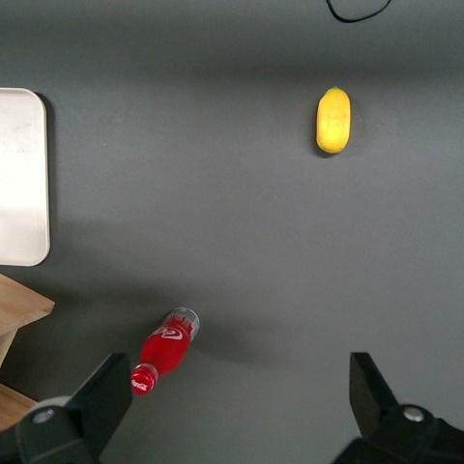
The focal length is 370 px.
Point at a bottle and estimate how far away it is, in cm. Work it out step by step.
Pixel: (163, 350)
Opposite edges: (146, 342), (179, 361)
Span in the image = √((179 - 146)² + (361 - 342)²) = 38 px
True span ≈ 4.9 cm
Depth = focal length · true span / span in the image = 370 · 4.9 / 38 = 47.7 cm
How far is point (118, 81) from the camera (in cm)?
54.6
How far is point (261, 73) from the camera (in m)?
0.54
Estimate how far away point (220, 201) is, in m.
0.56
